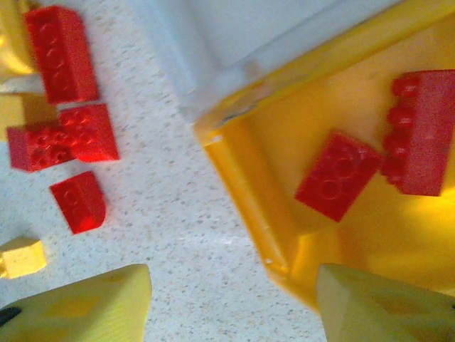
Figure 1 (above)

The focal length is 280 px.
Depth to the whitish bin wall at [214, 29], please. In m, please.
0.182 m.

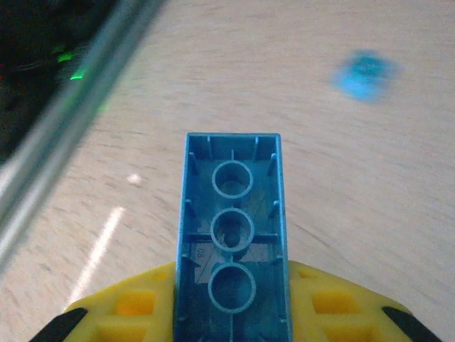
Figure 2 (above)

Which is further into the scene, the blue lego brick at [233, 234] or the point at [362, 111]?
The point at [362, 111] is deeper.

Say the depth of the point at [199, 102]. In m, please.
That's 0.228 m.

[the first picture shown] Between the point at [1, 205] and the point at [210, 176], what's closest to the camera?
I'd say the point at [210, 176].

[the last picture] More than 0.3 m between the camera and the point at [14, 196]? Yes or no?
no

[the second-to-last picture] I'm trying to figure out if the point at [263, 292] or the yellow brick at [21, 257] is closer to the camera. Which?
It's the point at [263, 292].

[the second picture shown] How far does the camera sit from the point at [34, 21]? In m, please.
I'd estimate 0.197 m.

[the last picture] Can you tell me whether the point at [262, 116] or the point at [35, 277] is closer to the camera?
The point at [35, 277].

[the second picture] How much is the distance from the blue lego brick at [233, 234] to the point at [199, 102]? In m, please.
I get 0.163 m.

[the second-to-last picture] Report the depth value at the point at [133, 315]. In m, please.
0.079 m or so.

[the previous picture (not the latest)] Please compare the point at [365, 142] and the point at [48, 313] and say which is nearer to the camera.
Going with the point at [48, 313].

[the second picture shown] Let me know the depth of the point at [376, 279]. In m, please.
About 0.178 m from the camera.

